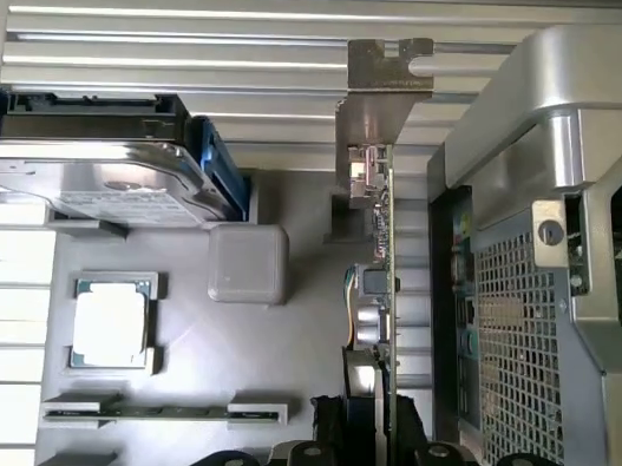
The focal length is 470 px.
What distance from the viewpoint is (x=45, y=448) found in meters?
0.298

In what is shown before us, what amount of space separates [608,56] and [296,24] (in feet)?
0.795

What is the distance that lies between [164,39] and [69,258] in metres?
0.173

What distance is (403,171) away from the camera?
327 mm

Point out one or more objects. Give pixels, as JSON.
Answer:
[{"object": "gpu", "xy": [378, 268]}]

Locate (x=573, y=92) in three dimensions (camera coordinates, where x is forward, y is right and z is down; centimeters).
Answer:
(15.6, 9.0, -4.8)

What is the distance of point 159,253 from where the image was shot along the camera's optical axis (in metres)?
0.317

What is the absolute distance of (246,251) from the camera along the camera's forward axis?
0.173 m

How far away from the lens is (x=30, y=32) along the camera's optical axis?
35.3 cm

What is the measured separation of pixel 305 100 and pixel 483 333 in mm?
201

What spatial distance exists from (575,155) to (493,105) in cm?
5.0

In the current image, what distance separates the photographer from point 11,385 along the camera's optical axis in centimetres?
31.1

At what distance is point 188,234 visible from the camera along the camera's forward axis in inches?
12.52

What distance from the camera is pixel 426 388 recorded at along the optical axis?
0.302m

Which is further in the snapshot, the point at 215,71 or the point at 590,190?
the point at 215,71

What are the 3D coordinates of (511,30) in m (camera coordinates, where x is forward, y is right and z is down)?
(0.343, 0.151, -0.153)

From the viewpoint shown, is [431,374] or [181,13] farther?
[181,13]

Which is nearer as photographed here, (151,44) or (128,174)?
(128,174)
